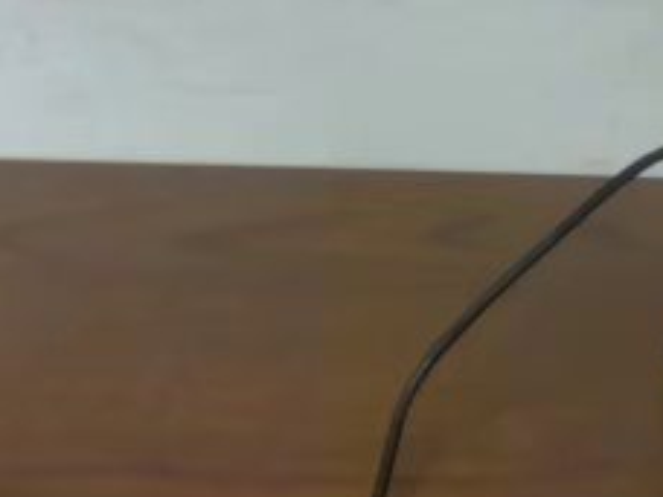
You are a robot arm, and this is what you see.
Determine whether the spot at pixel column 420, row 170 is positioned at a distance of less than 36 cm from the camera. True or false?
false
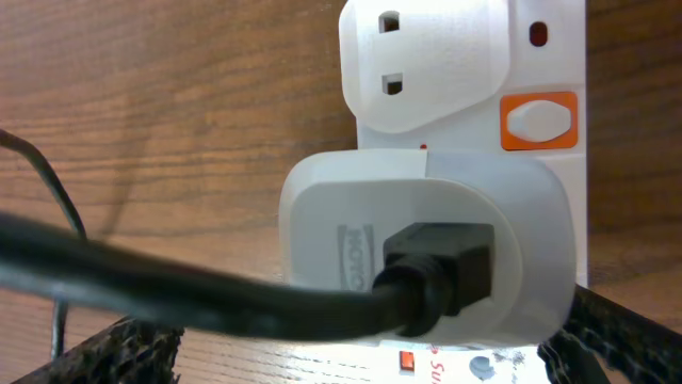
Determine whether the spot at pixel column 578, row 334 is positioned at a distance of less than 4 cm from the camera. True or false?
false
